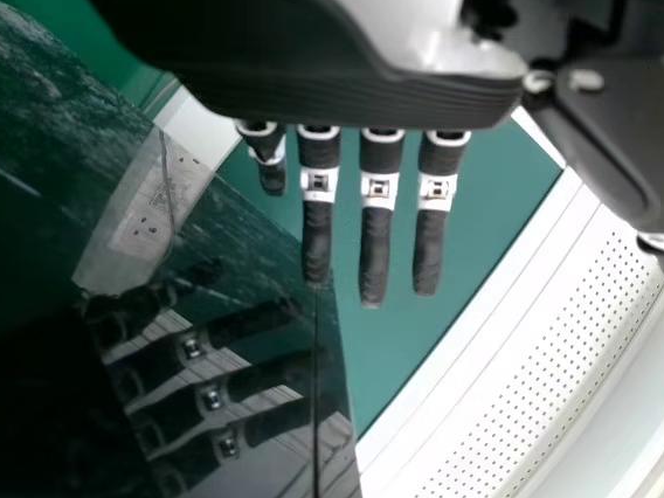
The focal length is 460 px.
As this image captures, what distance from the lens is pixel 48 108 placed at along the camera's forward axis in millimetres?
187

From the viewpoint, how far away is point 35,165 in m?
0.136

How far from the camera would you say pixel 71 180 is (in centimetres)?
14.8

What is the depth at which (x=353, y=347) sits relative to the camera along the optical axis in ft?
2.529

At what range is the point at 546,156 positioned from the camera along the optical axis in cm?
77.2

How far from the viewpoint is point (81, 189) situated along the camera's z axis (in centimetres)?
14.7

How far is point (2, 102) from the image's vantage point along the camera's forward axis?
152 mm
